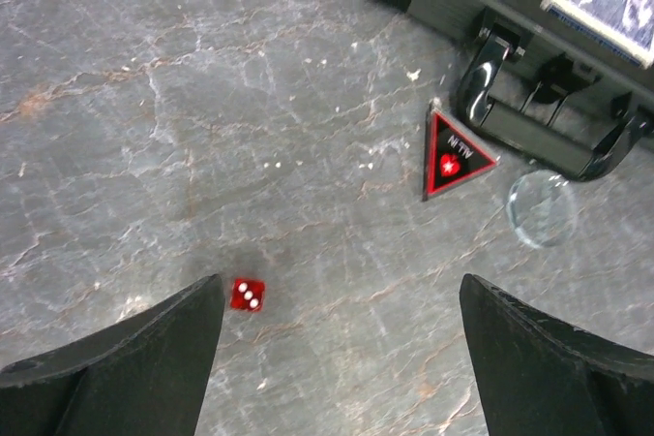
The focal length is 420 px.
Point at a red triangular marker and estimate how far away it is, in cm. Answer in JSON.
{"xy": [459, 159], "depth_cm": 28.9}
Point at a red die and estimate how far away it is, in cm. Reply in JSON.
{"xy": [248, 288], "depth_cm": 23.3}
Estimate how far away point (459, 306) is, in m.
0.286
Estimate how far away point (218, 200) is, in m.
0.248
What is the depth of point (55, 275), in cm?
22.0
